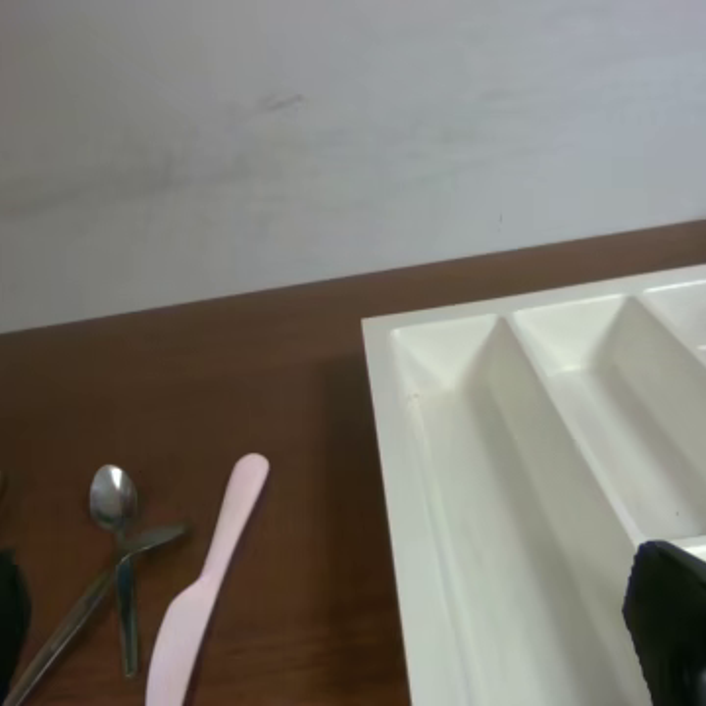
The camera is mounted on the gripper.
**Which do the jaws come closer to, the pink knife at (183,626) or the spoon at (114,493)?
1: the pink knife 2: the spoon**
1: the pink knife

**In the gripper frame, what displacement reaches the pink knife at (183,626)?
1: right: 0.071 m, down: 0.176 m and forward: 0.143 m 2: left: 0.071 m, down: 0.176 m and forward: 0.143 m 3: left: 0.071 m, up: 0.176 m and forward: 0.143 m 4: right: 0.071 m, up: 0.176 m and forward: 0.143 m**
2: left: 0.071 m, down: 0.176 m and forward: 0.143 m

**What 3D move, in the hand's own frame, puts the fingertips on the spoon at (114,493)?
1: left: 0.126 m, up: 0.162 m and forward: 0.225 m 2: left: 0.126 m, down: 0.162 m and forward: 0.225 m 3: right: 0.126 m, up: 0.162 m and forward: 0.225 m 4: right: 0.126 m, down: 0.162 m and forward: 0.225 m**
2: left: 0.126 m, down: 0.162 m and forward: 0.225 m

